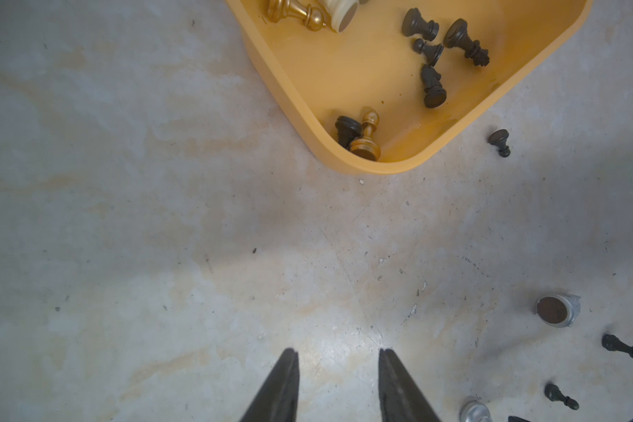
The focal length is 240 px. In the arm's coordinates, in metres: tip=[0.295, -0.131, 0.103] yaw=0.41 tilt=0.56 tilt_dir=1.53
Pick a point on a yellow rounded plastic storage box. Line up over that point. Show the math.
Yellow rounded plastic storage box: pixel (329, 74)
Going straight down, the gripper lands at: (299, 293)
Error right in the image ≈ 0.024 m
Error up in the image ≈ 0.160 m
Image right, in the arm's axes = (cos(yaw), sin(yaw)) = (cos(0.41), sin(0.41)) = (0.917, 0.399)
Image up, in the arm's axes = (-sin(yaw), cos(yaw)) = (-0.399, 0.917)
Move = error right × image right + error up × image up = 0.024 × (0.917, 0.399) + 0.160 × (-0.399, 0.917) = (-0.042, 0.156) m
Goal = tip + move = (0.295, -0.131) + (-0.042, 0.156) = (0.253, 0.025) m
Length of the move = √((-0.042)² + 0.156²) = 0.162 m
Lined up already (within 0.02 m)? 0.162 ≥ 0.02, so no
